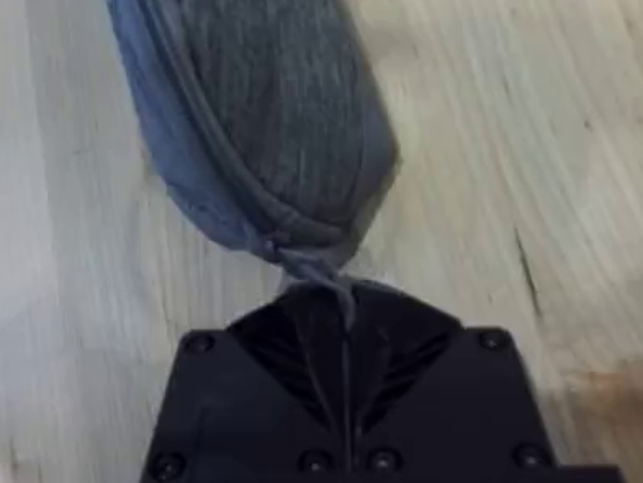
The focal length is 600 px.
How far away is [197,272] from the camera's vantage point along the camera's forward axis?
0.773ft

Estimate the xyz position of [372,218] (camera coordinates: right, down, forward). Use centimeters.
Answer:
(1.9, -0.8, 22.1)

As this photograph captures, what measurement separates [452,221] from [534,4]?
0.287 ft

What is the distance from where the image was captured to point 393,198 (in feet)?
0.722

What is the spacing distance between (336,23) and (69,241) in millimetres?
140

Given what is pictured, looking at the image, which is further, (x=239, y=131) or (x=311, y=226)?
(x=311, y=226)

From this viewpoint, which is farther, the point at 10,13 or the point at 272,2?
the point at 10,13

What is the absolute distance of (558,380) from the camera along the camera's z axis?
193 millimetres

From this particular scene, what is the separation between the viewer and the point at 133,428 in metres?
0.230

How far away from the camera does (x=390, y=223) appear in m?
0.219

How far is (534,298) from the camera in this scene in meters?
0.200

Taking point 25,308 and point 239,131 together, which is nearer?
point 239,131

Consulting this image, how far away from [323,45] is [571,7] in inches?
3.64

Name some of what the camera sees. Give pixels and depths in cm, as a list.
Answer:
- bag (254, 99): 17.2 cm

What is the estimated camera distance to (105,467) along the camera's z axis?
0.230m

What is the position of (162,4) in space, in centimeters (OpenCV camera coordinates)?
(-4.0, -6.1, 15.6)

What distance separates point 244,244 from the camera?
216 millimetres

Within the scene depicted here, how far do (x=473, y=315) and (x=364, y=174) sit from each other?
0.203 feet
